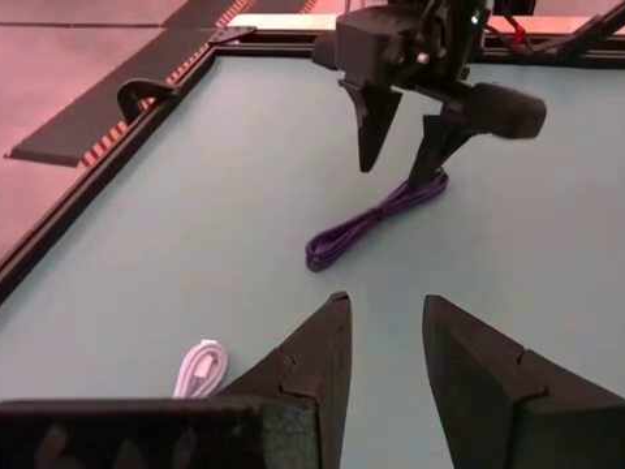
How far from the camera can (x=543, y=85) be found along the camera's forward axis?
490 mm

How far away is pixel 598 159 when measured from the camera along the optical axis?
1.297 feet

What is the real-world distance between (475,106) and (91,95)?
8.767 ft

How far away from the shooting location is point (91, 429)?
36 millimetres

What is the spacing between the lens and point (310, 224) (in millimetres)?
390

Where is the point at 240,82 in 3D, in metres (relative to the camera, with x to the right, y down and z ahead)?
(-0.097, -0.207, 0.587)

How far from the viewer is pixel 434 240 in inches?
14.03

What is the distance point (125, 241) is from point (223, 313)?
0.136 metres

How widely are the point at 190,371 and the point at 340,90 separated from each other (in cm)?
39.0

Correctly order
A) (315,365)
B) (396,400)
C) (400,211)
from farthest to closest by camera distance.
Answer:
(400,211), (396,400), (315,365)

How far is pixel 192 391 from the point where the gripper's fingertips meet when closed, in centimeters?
22.1

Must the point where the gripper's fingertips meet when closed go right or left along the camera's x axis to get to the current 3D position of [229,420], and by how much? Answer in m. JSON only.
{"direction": "left", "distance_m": 0.027}

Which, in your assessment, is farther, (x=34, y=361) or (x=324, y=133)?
(x=324, y=133)

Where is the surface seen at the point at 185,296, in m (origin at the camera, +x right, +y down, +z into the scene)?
(-0.102, 0.050, 0.352)

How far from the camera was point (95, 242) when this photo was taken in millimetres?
411

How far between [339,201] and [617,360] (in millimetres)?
256

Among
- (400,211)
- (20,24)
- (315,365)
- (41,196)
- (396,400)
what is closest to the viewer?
(315,365)

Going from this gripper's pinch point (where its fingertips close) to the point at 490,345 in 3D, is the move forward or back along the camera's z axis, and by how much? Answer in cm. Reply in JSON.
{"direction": "back", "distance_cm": 3.6}

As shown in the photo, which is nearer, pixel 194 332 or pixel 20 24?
pixel 194 332

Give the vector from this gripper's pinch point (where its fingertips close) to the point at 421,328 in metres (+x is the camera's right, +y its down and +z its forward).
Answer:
(0.059, 0.049, 0.192)

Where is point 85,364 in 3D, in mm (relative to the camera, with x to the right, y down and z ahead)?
(-165, 95, 321)

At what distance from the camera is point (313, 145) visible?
471mm

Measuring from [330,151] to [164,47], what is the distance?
2.705 meters

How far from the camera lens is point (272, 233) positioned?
38.9 cm

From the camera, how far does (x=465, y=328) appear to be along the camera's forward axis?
0.265 ft

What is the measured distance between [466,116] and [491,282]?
5.21 inches

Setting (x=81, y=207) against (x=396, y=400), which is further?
(x=81, y=207)
